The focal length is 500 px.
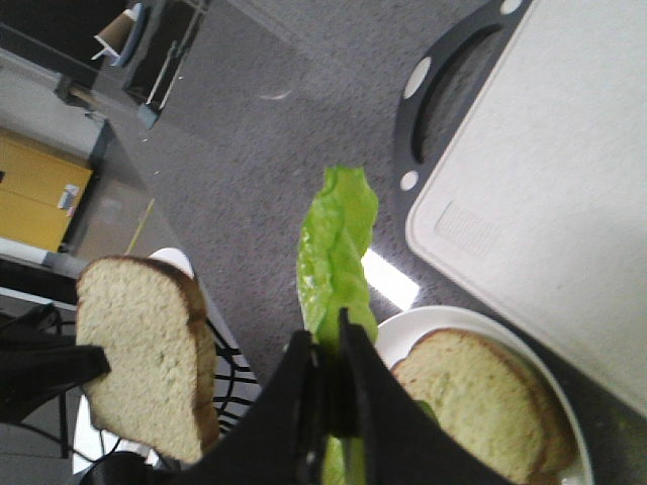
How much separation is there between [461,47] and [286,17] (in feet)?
1.255

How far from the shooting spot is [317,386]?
0.340ft

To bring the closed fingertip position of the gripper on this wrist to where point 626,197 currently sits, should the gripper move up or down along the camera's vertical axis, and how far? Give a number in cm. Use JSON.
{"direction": "up", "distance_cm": 4.9}

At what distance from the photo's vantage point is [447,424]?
0.268 metres

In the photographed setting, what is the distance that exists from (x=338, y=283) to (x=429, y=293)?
0.230 m

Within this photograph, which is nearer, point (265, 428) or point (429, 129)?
point (265, 428)

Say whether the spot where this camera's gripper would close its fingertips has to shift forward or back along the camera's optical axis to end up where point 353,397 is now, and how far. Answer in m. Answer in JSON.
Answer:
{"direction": "back", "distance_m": 0.028}

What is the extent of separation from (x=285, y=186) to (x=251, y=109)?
19.3 centimetres

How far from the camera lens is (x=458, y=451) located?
0.068 m

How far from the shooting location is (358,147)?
46.3 cm

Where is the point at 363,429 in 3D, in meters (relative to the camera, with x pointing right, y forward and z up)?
(0.006, 0.075, -0.030)

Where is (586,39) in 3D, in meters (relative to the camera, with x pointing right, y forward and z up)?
(0.163, 0.307, 0.117)

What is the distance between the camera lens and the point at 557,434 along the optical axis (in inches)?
9.11

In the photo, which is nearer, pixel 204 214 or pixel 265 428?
pixel 265 428

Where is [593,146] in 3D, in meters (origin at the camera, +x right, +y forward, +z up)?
(0.152, 0.280, 0.047)

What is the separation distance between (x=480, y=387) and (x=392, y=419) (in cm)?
20.6

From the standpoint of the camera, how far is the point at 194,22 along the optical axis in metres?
1.096

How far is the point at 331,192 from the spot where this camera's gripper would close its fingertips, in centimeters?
4.5

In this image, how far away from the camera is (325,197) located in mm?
131

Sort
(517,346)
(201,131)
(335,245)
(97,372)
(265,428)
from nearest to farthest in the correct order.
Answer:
(265,428) → (335,245) → (517,346) → (97,372) → (201,131)

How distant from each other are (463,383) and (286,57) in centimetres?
51.0

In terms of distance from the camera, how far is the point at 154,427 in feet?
1.128

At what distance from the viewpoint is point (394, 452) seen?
2.66 inches

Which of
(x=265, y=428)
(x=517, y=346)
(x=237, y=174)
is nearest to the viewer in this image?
(x=265, y=428)

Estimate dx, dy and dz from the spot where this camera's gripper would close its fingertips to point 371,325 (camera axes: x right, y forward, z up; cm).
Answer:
(1.0, 0.7, 0.8)

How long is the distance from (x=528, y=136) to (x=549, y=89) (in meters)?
0.033

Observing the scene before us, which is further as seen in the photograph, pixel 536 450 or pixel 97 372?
pixel 97 372
